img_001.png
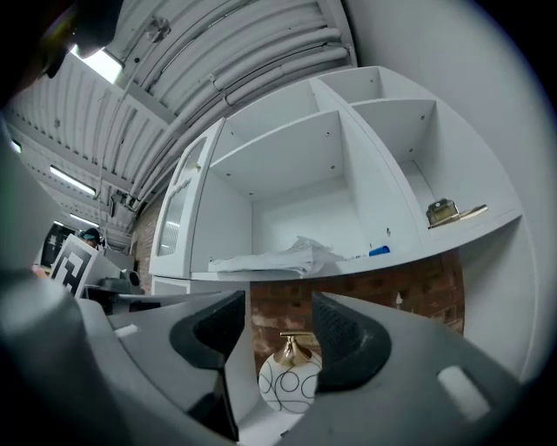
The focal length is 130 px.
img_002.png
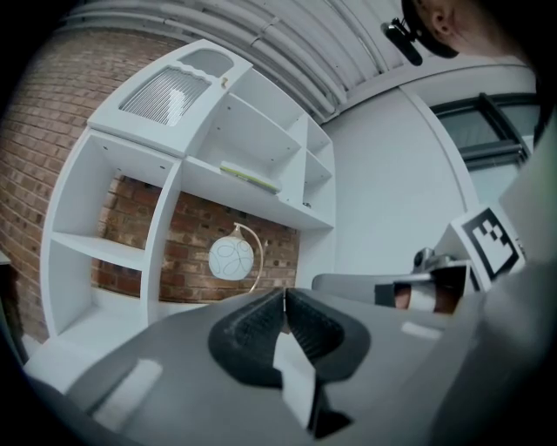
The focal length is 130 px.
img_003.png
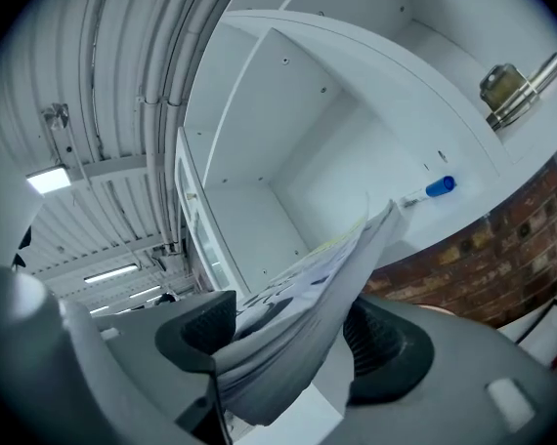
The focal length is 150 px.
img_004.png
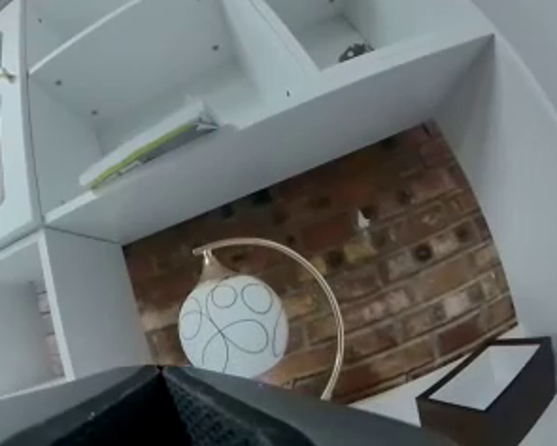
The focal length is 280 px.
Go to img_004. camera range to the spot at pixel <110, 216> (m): 0.380
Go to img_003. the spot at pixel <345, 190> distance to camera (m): 0.347
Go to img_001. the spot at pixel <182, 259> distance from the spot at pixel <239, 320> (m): 0.238
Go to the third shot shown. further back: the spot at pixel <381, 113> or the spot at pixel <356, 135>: spot at pixel <356, 135>
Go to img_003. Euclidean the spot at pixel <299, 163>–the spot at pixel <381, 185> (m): 0.239
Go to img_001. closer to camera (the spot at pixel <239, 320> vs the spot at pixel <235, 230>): spot at pixel <239, 320>
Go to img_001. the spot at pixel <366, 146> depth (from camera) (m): 0.178
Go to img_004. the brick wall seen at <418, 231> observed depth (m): 0.590
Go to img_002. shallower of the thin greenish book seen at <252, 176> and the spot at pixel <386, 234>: thin greenish book seen at <252, 176>
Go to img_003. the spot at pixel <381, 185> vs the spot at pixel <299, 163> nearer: spot at pixel <381, 185>
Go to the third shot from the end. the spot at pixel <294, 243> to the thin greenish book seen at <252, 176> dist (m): 0.615
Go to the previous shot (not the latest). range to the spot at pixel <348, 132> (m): 0.295
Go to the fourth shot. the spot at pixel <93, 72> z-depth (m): 0.435
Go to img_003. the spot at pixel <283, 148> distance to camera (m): 0.390
